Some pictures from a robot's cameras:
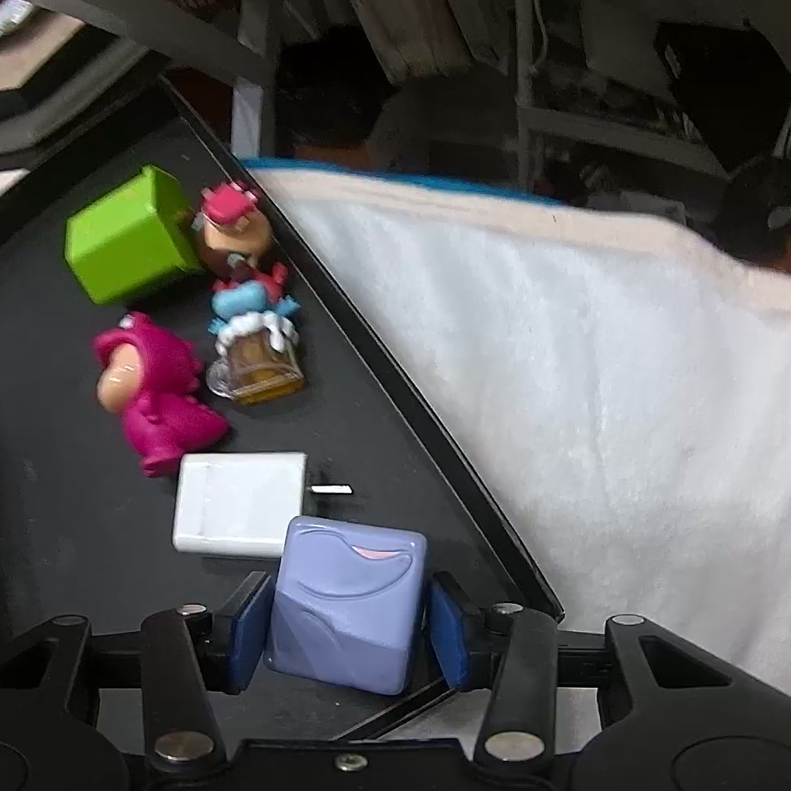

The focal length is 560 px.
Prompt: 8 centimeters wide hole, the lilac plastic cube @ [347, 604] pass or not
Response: Yes

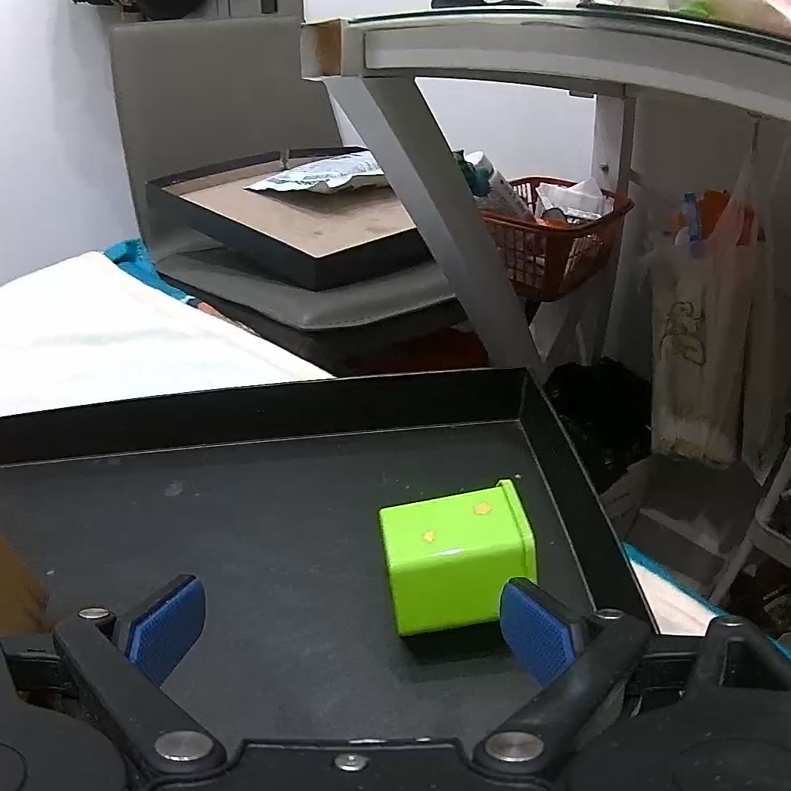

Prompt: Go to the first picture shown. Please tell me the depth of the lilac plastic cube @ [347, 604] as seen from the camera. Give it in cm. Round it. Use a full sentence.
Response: The lilac plastic cube @ [347, 604] lies at roughly 12 centimeters from the camera.

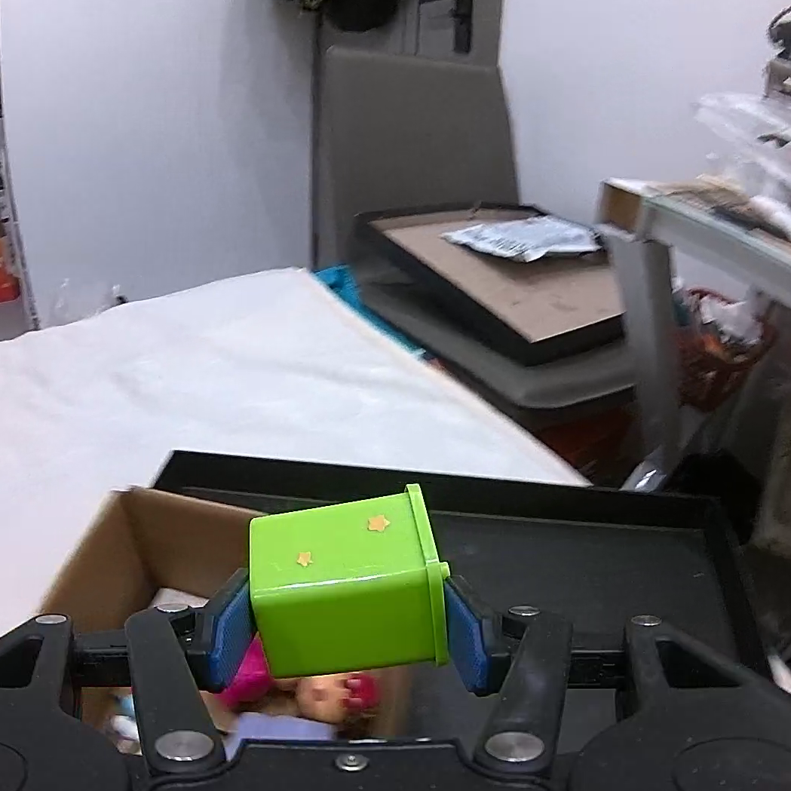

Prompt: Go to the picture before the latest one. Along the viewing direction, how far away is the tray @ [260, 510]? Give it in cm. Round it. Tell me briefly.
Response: The camera depth at the tray @ [260, 510] is 27 centimeters.

